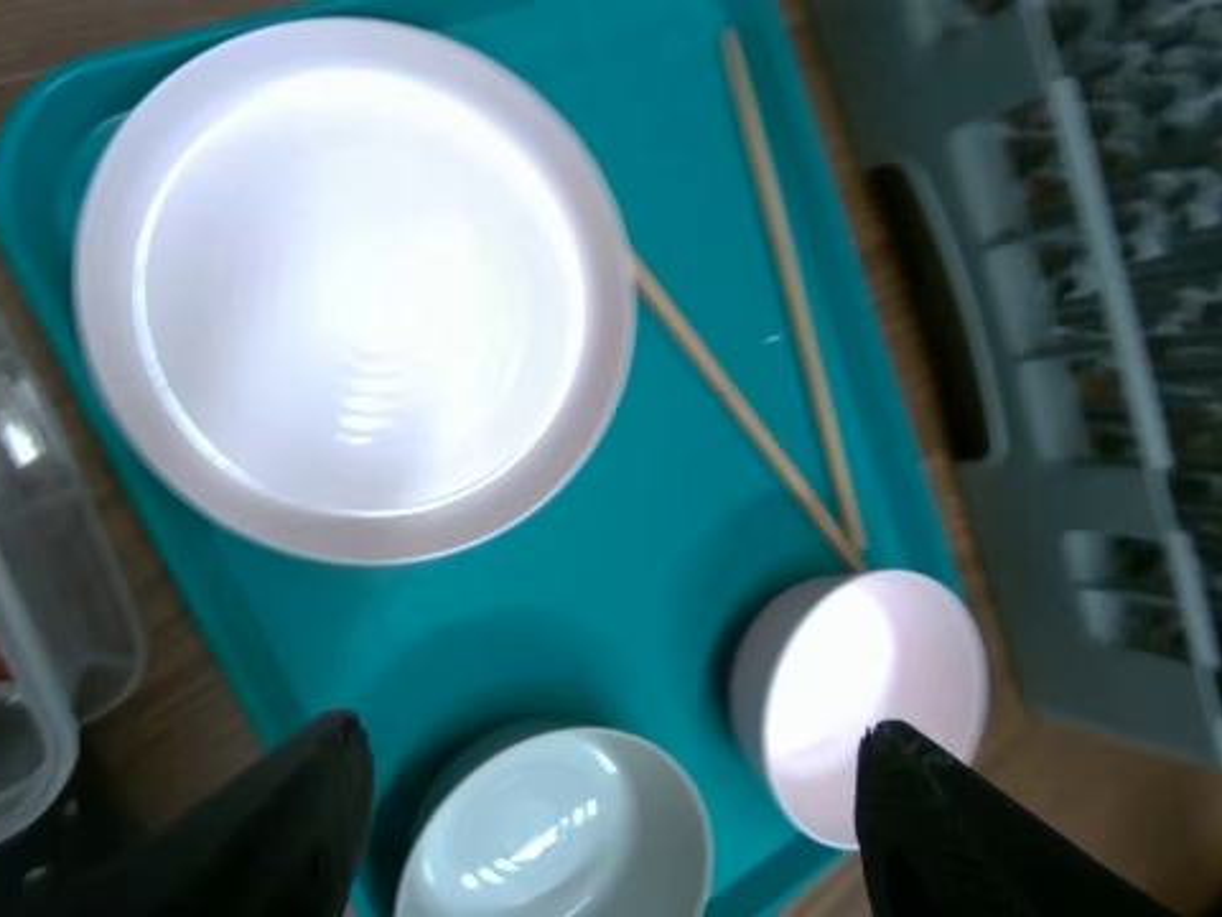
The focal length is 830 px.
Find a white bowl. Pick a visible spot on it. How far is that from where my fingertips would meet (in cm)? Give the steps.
Where the fingertips would meet: at (610, 753), depth ~ 9.5 cm
White bowl: at (568, 831), depth ~ 34.3 cm
Ahead = object depth - fingertip depth = 34.3 - 9.5 = 24.8 cm
Right of the fingertips ~ -2.0 cm
Down from the fingertips ~ 12.1 cm
Total distance = sqrt(ahead**2 + right**2 + down**2) = sqrt(24.8**2 + (-2.0)**2 + 12.1**2) = 27.7 cm
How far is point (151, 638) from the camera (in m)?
0.283
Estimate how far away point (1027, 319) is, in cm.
35.6
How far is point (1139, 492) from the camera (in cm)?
34.4
